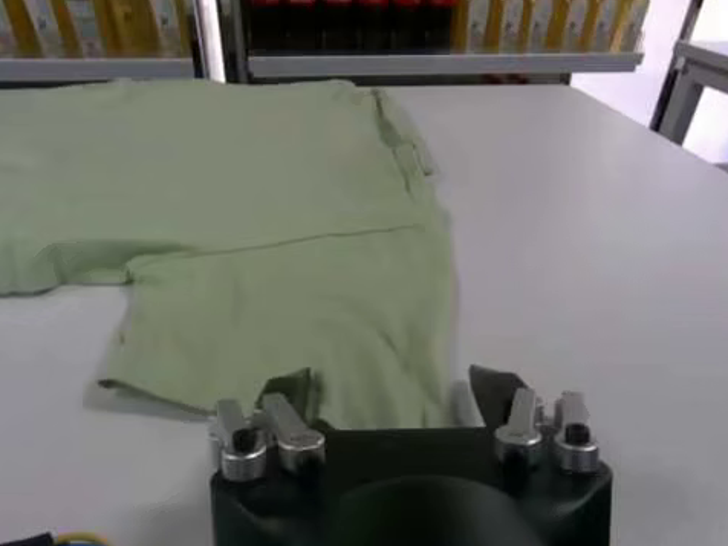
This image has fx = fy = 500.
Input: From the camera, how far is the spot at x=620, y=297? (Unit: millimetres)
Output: 284
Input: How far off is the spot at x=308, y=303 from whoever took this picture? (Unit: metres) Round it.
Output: 0.27
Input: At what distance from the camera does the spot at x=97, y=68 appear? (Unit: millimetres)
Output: 983
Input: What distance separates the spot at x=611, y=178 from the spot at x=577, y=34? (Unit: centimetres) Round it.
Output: 85
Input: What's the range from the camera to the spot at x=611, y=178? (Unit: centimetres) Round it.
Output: 42
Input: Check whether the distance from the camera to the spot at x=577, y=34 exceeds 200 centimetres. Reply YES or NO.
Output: NO
